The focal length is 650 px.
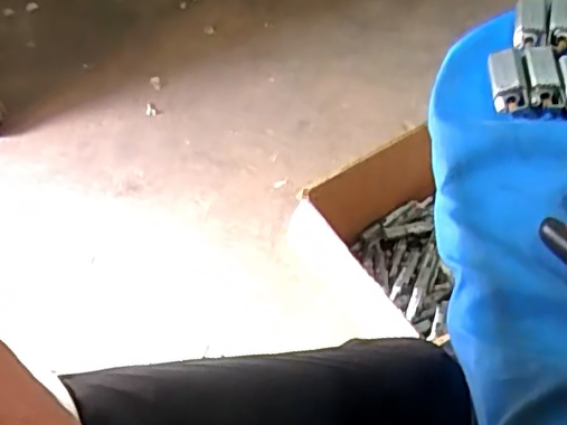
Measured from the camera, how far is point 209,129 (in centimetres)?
128.8

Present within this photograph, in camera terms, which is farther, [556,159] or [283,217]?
[283,217]

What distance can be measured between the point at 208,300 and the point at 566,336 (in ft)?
2.902

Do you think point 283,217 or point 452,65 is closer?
point 452,65

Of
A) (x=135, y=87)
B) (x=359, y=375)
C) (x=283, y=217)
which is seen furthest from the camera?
(x=135, y=87)

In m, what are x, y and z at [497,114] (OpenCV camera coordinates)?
(0.124, -0.057, 0.366)

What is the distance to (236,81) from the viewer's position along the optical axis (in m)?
1.445

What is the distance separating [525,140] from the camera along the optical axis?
356 mm

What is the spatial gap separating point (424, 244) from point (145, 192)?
1.684 ft

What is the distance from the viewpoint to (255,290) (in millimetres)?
1089

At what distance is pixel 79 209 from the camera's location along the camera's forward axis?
1261 millimetres

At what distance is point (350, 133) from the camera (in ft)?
4.004

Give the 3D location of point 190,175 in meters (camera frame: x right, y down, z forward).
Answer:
(-0.167, -0.068, 1.233)

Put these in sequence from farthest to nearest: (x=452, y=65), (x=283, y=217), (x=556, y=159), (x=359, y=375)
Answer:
(x=283, y=217)
(x=359, y=375)
(x=452, y=65)
(x=556, y=159)

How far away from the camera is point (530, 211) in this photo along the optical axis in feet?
1.075

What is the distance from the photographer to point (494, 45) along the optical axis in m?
0.385

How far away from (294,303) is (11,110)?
793 millimetres

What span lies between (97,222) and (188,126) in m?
0.246

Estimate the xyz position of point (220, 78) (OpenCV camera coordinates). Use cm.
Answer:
(-13.3, -29.3, 147.7)

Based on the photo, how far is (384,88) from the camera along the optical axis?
4.111 feet

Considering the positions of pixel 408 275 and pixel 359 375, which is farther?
pixel 408 275

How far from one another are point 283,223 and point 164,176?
0.255m

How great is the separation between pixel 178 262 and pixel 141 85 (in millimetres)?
434
